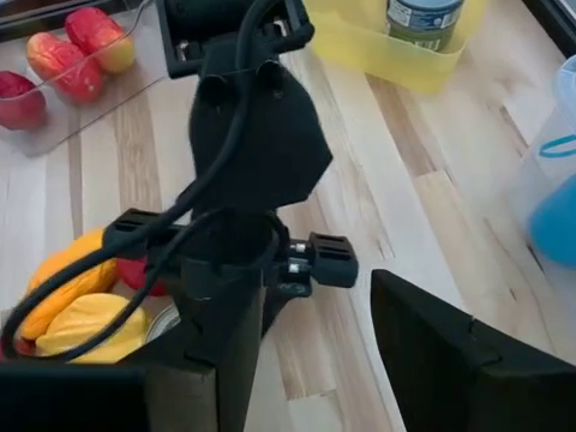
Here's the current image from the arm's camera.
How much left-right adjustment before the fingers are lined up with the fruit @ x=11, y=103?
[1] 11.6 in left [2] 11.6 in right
1

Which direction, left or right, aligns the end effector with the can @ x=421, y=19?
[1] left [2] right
2

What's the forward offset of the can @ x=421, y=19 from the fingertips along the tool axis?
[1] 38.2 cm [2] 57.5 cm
1

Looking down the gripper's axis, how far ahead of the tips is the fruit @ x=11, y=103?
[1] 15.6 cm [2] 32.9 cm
2

